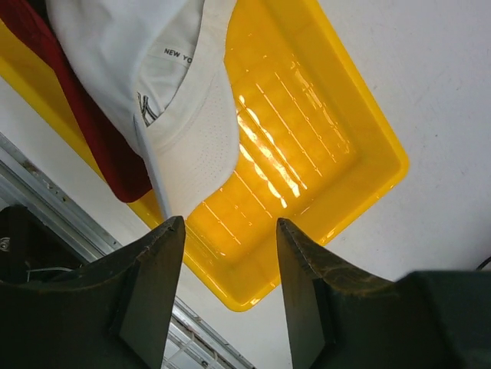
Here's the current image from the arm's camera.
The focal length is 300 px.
Q: Suppose a robot must pull the red fabric cap at x=123, y=169, not push it, so it lines up with the image centre. Which side of the red fabric cap at x=123, y=169 should the gripper hold, left or right?
A: Right.
Q: Turn the image a quarter turn anticlockwise: which of the white NY fabric cap at x=181, y=88 or the red fabric cap at x=123, y=169 is then nearer the right-hand edge?
A: The red fabric cap.
Q: Between saying the yellow tray at x=323, y=154 is on the photo's right and saying it is on the photo's left, which is the mistake, the first or the second?
A: The second.
